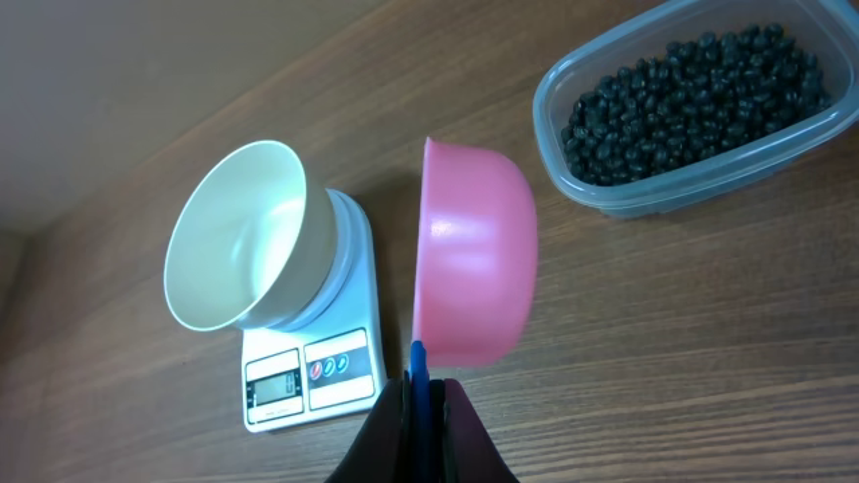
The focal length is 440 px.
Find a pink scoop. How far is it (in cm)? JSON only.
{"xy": [475, 281], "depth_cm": 10.2}
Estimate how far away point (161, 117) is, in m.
0.656
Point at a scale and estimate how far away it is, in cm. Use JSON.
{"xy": [314, 376], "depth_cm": 36.5}
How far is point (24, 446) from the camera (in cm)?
59.7
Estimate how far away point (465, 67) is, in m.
0.433
